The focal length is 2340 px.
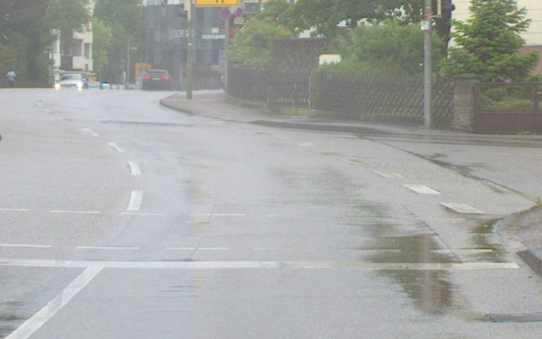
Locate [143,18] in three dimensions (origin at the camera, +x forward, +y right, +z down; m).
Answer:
(77.64, -4.22, -4.98)

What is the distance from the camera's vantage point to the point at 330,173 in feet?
256

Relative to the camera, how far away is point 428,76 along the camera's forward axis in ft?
169

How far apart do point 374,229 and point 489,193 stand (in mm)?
5500

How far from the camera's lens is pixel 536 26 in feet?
156

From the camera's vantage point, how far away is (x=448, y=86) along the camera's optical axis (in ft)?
154

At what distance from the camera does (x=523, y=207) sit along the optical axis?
2385 centimetres

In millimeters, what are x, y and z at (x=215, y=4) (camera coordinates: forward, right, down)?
(77568, -1843, -5441)

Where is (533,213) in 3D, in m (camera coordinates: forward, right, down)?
(21.99, 2.48, 0.41)

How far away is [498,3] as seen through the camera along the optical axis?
1868 inches

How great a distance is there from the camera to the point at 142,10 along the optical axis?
3055 inches

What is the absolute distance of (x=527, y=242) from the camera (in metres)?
19.5

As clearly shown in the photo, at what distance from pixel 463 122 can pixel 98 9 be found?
32.6 meters

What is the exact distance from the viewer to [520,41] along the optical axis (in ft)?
155
